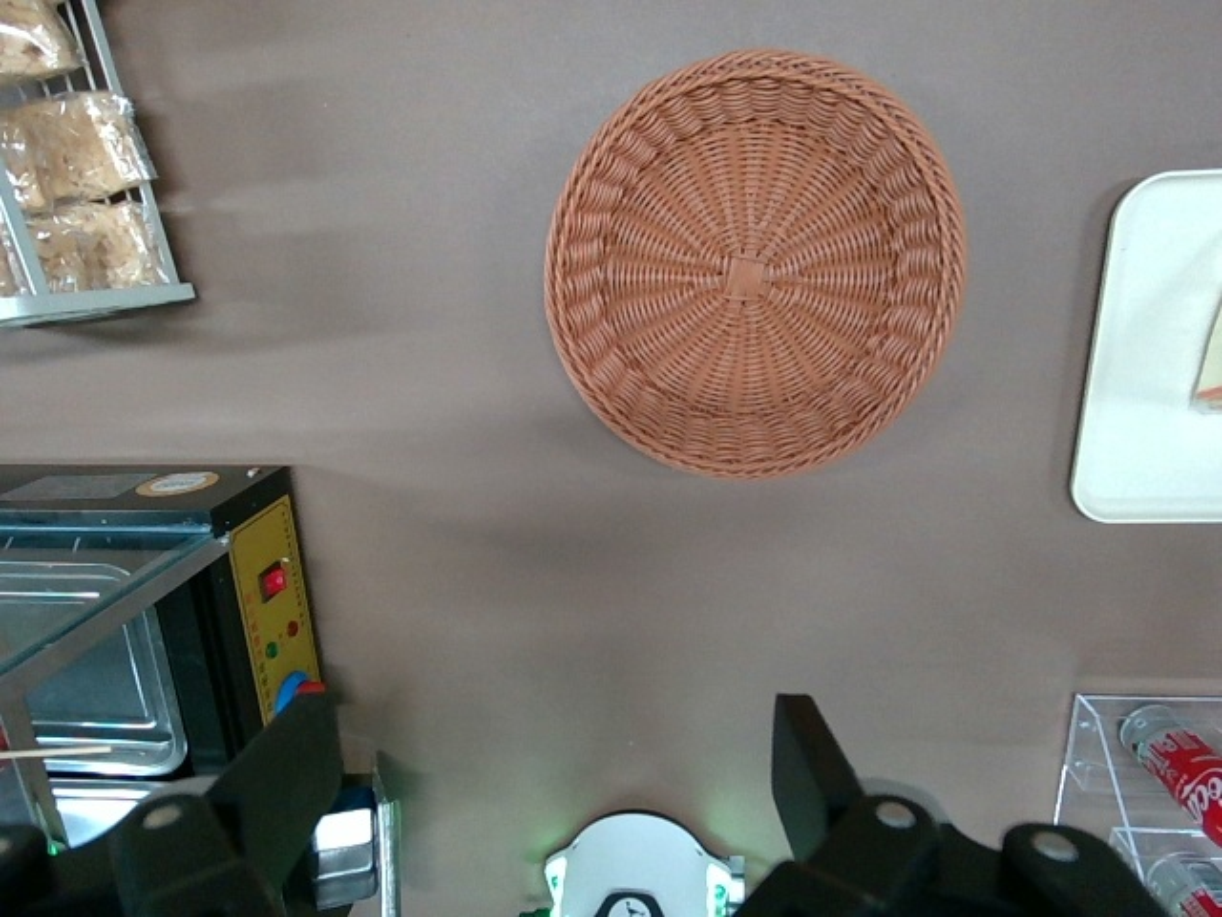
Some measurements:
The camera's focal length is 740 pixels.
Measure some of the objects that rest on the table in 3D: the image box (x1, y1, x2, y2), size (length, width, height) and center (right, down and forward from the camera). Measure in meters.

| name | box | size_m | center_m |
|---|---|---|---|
| round wicker basket | [546, 52, 966, 478] | [0.283, 0.280, 0.061] | [0.101, -0.132, 0.548] |

